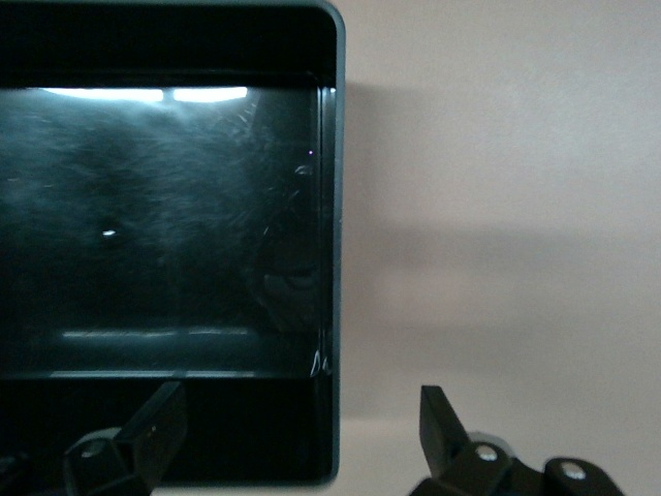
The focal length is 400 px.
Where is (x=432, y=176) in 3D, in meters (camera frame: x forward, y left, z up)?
(0.281, -0.070, 0.052)

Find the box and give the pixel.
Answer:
[333,259]

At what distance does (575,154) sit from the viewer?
280 millimetres

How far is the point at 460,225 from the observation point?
28.9cm

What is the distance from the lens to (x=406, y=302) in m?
0.301

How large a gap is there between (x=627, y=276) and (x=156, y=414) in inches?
13.09

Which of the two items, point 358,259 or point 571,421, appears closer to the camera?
point 358,259

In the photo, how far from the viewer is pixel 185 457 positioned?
23.7 cm

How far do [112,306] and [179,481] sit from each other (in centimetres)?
13.8

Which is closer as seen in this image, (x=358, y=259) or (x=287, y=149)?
(x=287, y=149)

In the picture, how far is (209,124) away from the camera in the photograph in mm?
268

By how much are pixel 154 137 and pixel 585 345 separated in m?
0.357

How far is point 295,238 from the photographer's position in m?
0.286

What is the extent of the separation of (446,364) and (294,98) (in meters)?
0.228

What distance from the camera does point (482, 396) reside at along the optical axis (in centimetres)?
32.1

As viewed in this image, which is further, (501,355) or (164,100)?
(501,355)

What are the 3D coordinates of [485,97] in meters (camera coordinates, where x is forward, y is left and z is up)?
(0.270, -0.104, 0.103)

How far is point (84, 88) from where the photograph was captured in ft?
0.854
